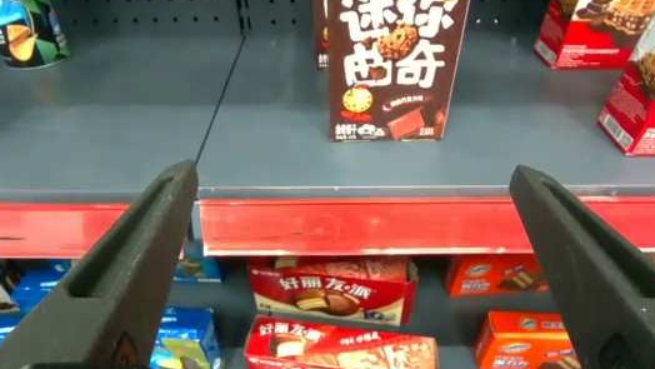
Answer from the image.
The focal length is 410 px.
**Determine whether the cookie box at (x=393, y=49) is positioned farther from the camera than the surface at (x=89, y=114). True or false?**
False.

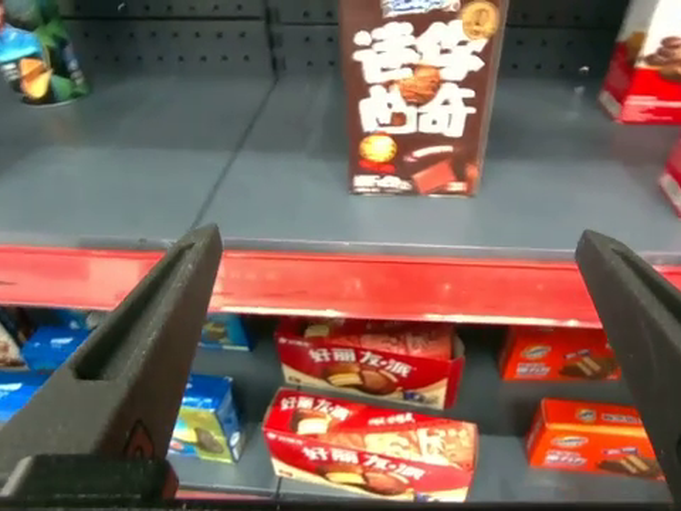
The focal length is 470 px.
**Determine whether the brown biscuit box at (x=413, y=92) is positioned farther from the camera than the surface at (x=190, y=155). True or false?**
False.

